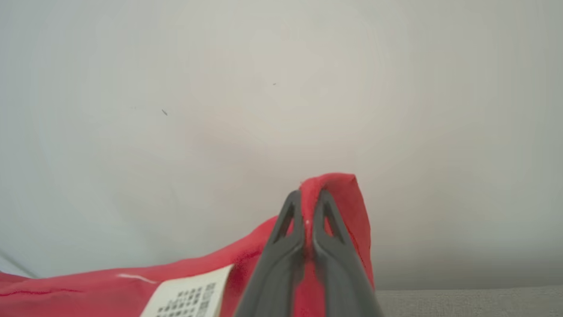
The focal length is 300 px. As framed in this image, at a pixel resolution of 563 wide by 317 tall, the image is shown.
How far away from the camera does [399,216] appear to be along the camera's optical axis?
1.283ft

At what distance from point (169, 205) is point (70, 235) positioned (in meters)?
0.357

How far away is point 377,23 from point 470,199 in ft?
0.784

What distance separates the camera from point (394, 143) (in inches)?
12.94

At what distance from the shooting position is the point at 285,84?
1.091ft

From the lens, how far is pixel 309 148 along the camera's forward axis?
37.3 centimetres

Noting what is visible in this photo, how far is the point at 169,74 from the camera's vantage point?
0.379m

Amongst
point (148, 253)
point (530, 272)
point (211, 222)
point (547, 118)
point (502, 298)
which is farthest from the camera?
point (148, 253)

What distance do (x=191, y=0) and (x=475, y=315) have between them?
0.440 meters

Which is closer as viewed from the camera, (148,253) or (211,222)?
(211,222)

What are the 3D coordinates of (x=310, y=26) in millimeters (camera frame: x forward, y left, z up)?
(288, -29, 128)

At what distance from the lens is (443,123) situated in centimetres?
29.5

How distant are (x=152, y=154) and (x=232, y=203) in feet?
0.468

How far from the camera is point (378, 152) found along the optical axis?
34.2 centimetres

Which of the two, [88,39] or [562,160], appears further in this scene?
[88,39]

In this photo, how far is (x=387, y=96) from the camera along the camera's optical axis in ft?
0.984

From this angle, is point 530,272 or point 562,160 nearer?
point 562,160

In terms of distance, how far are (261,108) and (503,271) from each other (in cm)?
41.4

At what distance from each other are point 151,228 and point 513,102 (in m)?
0.631

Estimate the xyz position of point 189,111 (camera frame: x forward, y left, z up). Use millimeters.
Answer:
(403, 118, 61)

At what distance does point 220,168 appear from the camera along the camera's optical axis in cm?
44.8

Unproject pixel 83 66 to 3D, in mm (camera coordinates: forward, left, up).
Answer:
(420, 260, 122)

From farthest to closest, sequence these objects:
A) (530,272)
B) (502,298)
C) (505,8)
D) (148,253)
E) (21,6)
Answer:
(148,253) → (21,6) → (530,272) → (502,298) → (505,8)
